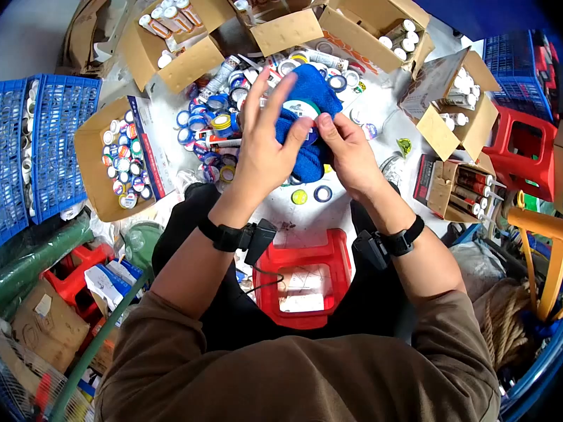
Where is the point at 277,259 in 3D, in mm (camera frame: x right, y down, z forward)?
(-16, 184, 805)

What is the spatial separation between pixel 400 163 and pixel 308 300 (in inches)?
32.59

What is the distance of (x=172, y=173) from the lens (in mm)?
823

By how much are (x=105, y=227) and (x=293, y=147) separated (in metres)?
1.150

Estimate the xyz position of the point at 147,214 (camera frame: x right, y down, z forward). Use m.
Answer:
(-0.670, 0.022, 0.936)

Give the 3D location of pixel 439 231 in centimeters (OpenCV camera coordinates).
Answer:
(87.7, 11.7, 96.2)

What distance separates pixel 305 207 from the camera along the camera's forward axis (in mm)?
890

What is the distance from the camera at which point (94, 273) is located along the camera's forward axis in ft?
2.404

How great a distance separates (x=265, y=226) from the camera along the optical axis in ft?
1.019

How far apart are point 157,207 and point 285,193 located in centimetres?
62.4

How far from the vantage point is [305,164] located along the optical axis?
303 mm

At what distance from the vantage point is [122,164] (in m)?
0.768

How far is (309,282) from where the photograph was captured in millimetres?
1060

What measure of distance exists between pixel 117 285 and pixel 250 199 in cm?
98.7

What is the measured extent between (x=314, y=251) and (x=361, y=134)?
2.441ft

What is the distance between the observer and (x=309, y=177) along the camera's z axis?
311 millimetres

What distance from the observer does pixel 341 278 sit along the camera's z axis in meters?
0.711
